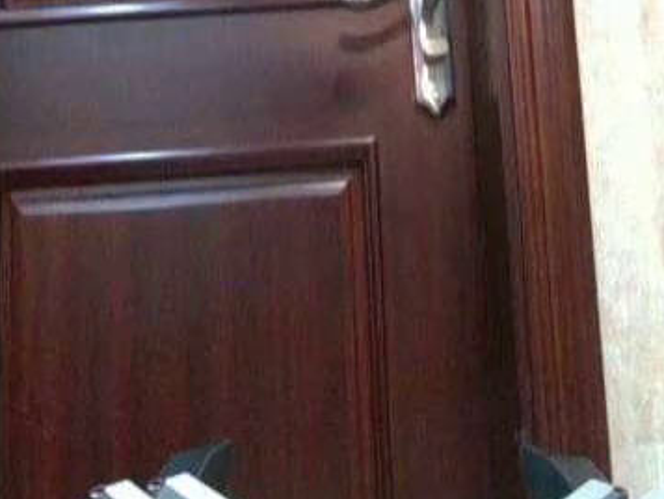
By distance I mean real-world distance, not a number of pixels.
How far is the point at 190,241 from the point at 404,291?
0.243 metres

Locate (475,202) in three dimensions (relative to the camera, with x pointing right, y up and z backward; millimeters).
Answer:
(162, 40, -682)

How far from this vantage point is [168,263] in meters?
0.687

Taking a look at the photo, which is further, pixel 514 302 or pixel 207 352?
pixel 207 352

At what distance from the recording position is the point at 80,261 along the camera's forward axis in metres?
0.688

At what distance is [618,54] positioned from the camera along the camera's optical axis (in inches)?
23.66

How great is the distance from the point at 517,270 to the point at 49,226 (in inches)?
20.08

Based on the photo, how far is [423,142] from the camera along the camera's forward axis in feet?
2.280

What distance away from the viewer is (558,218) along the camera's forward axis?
565 mm

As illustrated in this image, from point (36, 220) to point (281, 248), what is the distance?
0.278 metres

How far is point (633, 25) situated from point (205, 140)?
46.3 cm

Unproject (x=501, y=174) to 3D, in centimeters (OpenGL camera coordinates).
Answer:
(17.1, 5.7, -61.1)

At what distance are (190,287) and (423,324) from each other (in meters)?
0.261

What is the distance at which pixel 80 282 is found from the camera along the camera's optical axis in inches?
27.00

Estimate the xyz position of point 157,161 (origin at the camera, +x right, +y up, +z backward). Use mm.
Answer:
(-197, 75, -697)

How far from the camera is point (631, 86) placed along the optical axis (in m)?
0.597

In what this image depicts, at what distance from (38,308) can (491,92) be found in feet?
1.724

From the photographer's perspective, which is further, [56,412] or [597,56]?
[56,412]

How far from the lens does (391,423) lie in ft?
2.181

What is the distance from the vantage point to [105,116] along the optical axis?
704 mm
